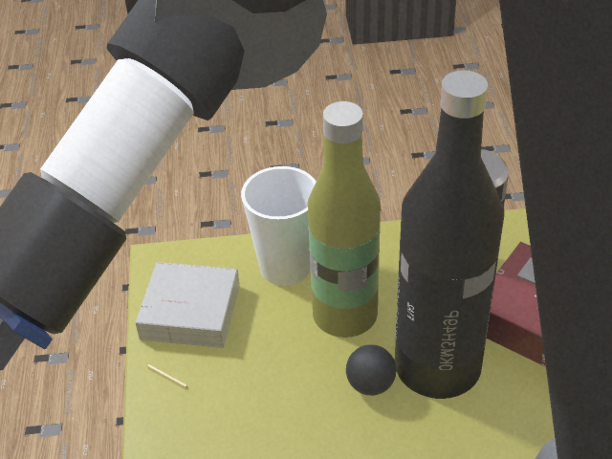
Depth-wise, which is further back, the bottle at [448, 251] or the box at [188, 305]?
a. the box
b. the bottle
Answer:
a
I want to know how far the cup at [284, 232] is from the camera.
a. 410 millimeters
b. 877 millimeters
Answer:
b
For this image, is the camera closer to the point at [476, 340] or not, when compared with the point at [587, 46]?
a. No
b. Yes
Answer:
a
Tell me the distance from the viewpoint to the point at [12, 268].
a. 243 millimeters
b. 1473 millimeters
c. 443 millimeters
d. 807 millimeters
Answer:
c
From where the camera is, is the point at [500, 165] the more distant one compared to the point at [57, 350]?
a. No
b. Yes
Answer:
a
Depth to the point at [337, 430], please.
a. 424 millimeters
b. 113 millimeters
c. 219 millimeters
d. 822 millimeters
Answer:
d
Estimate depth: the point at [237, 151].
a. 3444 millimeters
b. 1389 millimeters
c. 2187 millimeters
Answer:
c
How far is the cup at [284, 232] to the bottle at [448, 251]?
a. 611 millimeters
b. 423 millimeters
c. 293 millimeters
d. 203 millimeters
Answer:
d
